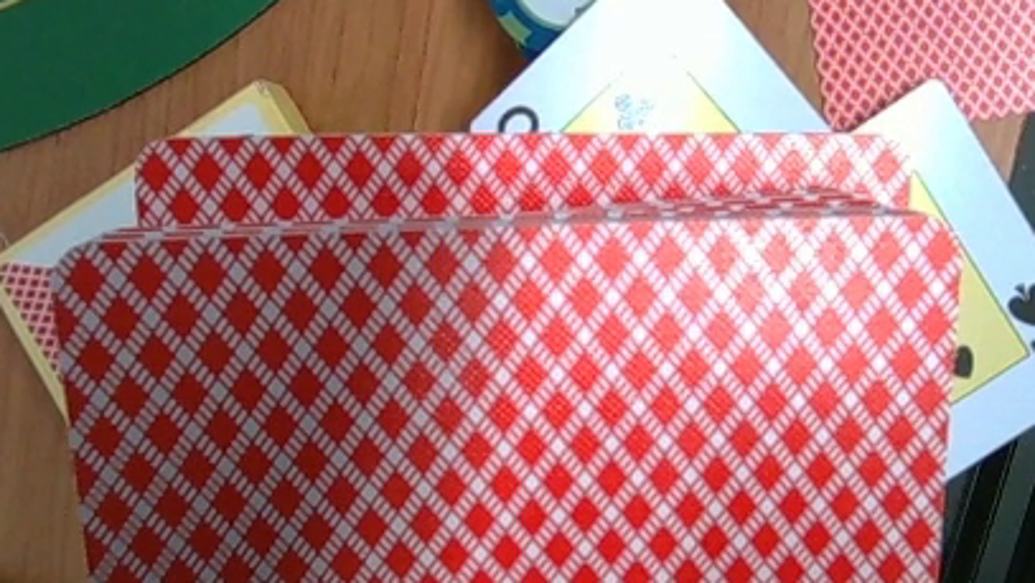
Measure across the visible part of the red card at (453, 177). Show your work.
Physical span: about 6.1 cm
Opposite edges: (138, 183), (905, 170)
Span in pixels = sqrt((905 - 138)^2 + (183 - 170)^2) = 767 px
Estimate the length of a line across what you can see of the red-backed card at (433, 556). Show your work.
Physical span: about 6.2 cm
Opposite edges: (89, 559), (936, 553)
Span in pixels = sqrt((936 - 89)^2 + (559 - 553)^2) = 847 px
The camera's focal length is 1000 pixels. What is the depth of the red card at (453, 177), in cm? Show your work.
Depth = focal length * physical span / span in pixels = 1000 * 6.1 / 767 = 8.0 cm
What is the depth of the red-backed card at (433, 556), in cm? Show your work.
Depth = focal length * physical span / span in pixels = 1000 * 6.2 / 847 = 7.3 cm
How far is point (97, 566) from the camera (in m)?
0.070
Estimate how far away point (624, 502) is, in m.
0.072
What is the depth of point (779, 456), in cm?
7.3
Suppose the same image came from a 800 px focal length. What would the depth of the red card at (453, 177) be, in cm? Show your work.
Depth = focal length * physical span / span in pixels = 800 * 6.1 / 767 = 6.4 cm
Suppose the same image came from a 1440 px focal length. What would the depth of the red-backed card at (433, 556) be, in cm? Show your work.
Depth = focal length * physical span / span in pixels = 1440 * 6.2 / 847 = 10.5 cm
